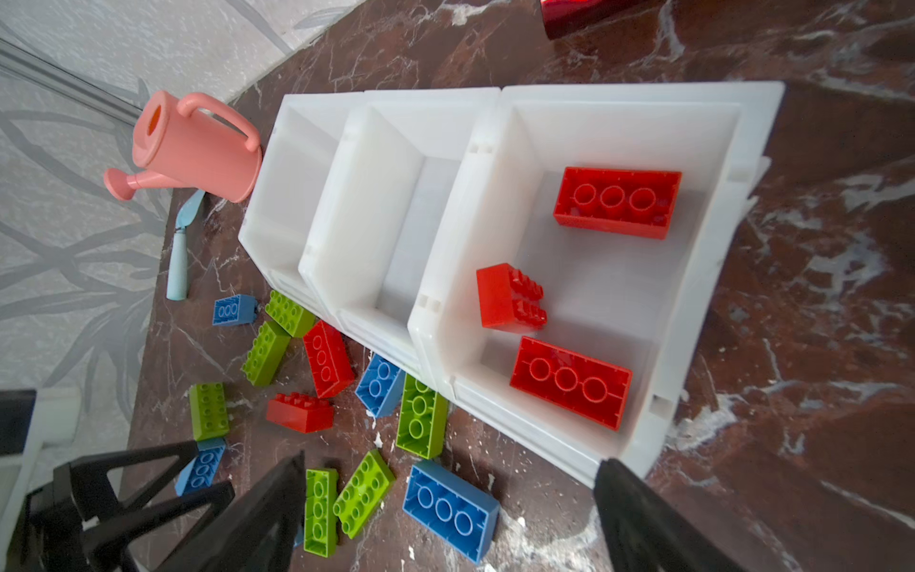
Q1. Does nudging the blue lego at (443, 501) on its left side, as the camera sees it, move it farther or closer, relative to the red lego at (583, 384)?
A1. closer

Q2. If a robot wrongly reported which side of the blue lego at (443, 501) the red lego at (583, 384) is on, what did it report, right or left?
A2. left

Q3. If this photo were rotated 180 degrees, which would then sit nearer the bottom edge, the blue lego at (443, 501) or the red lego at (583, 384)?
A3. the red lego

